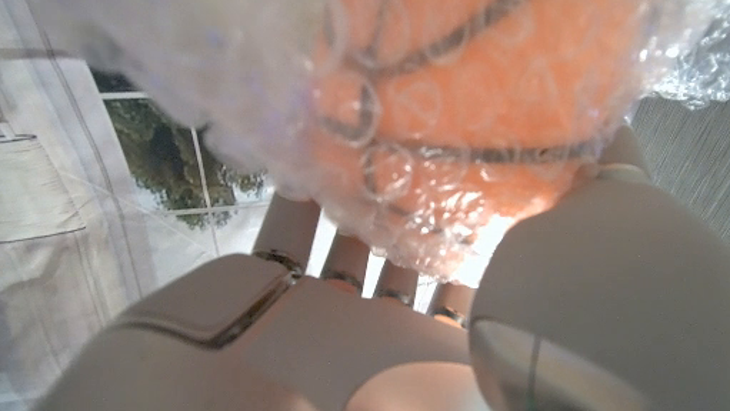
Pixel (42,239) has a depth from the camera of 41.3 cm.
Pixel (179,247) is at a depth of 43.6 cm.
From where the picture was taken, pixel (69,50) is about 34.9 cm away.
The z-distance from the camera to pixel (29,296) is 43.0 cm.
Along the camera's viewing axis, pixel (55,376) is 45.7 cm out.
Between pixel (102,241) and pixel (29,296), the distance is 10.4 cm.
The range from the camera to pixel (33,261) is 42.0 cm.
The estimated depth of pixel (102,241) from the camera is 42.5 cm.
